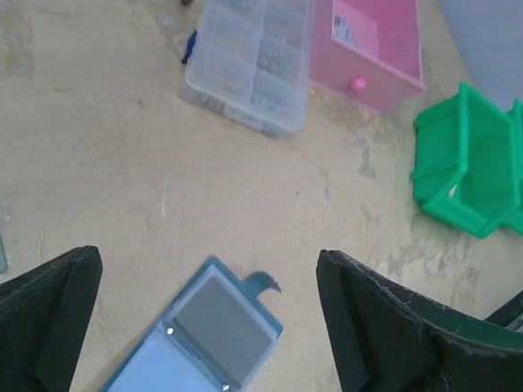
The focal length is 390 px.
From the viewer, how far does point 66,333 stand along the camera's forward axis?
11.2 cm

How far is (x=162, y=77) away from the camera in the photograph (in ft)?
1.29

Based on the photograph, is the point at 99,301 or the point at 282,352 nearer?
the point at 99,301

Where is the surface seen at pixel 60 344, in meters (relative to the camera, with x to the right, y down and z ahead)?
(-0.058, 0.043, 0.108)

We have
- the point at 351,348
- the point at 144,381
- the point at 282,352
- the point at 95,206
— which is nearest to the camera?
the point at 351,348

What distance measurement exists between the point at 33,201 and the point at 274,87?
258 mm

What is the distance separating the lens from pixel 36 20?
1.102 feet

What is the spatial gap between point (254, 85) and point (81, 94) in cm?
16.9

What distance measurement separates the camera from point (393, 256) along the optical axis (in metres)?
0.51

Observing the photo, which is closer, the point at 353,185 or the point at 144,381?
the point at 144,381

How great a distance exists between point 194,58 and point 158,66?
0.160 feet

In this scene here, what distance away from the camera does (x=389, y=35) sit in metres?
0.58

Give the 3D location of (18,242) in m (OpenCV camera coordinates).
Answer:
(-0.189, 0.036, 0.286)

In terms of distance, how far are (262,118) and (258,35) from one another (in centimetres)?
9.5

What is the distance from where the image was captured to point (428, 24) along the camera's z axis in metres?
0.71

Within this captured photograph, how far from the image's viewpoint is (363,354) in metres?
0.10

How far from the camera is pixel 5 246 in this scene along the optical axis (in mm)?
281

